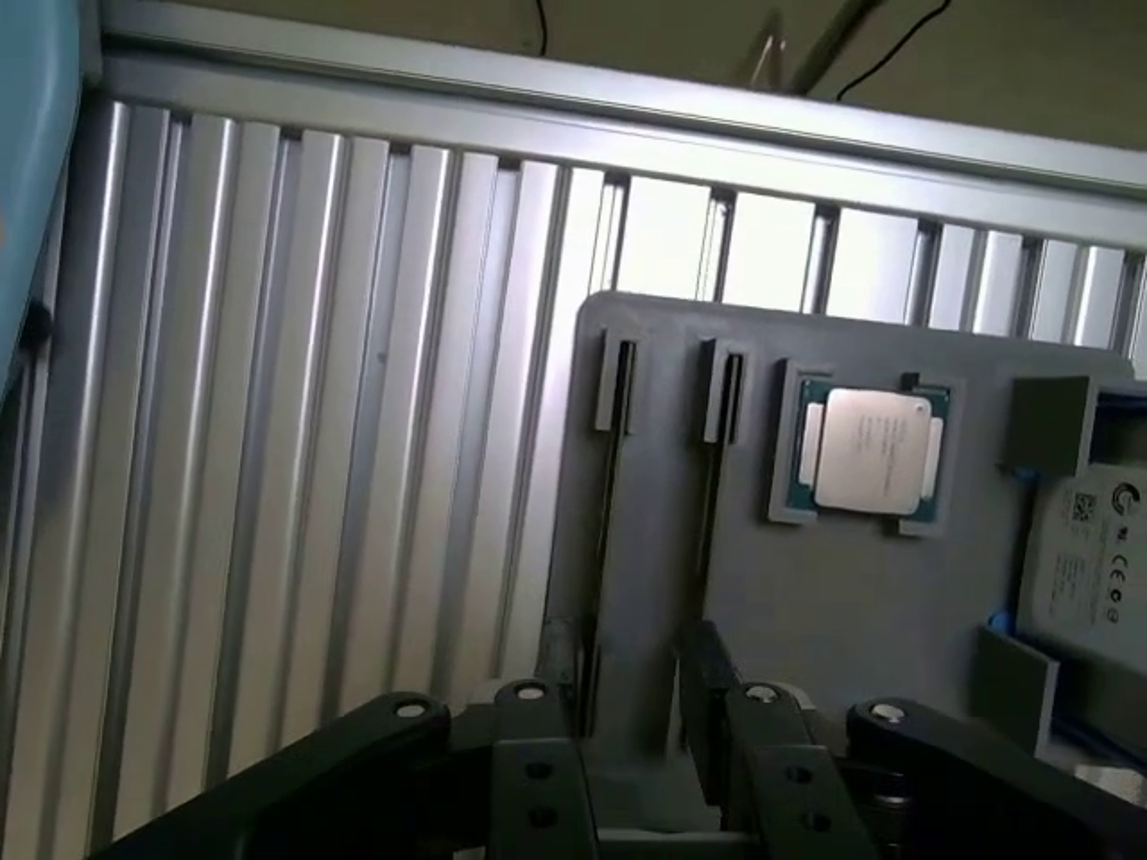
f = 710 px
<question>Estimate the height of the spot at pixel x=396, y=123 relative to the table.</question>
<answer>The spot at pixel x=396, y=123 is 0.0 inches above the table.</answer>
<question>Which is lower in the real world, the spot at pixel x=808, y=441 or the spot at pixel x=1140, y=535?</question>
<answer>Of the spot at pixel x=808, y=441 and the spot at pixel x=1140, y=535, the spot at pixel x=808, y=441 is lower.</answer>
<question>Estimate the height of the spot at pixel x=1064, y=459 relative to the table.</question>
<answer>The spot at pixel x=1064, y=459 is 1.6 inches above the table.</answer>
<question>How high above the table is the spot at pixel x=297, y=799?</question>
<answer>The spot at pixel x=297, y=799 is 7.2 inches above the table.</answer>
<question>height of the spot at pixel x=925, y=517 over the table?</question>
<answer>The spot at pixel x=925, y=517 is 0.8 inches above the table.</answer>
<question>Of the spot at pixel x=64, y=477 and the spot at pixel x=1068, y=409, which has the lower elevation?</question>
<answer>Of the spot at pixel x=64, y=477 and the spot at pixel x=1068, y=409, the spot at pixel x=64, y=477 is lower.</answer>
